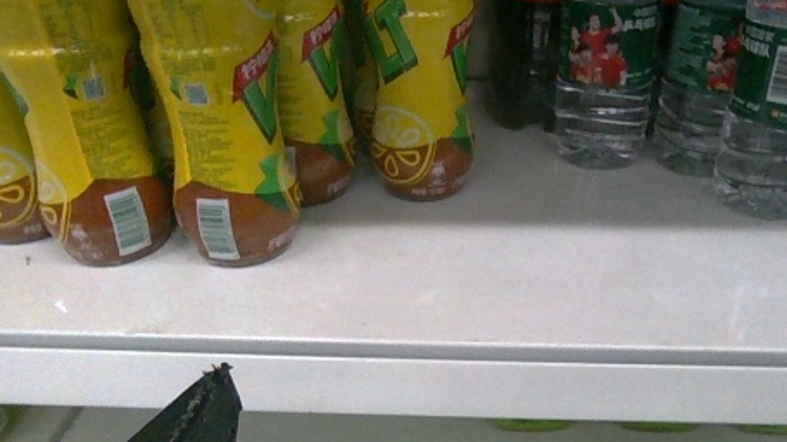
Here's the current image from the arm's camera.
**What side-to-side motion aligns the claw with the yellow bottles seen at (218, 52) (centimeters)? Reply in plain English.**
Relative to the jaws, the side-to-side position of the yellow bottles seen at (218, 52) is 11.6 cm to the left.

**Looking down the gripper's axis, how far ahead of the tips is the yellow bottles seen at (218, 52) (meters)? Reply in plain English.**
Depth-wise, along the approach, the yellow bottles seen at (218, 52) lies in front of the fingers by 0.248 m.

